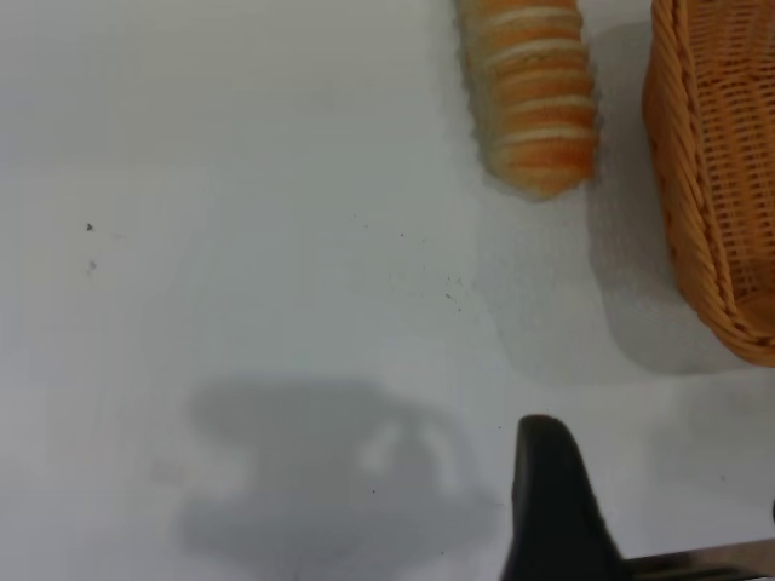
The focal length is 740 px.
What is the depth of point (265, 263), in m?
0.398
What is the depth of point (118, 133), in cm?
40.0
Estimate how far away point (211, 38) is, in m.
0.413
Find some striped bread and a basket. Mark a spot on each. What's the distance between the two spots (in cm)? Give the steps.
Striped bread: pixel (526, 51), depth ≈ 38.9 cm
Basket: pixel (709, 96), depth ≈ 42.6 cm
Gap in the image plane ≈ 11.1 cm
Depth gap = 42.6 - 38.9 = 3.7 cm
Distance = √(gap in the image plane² + depth gap²) = √(11.1² + 3.7²) = 11.7 cm
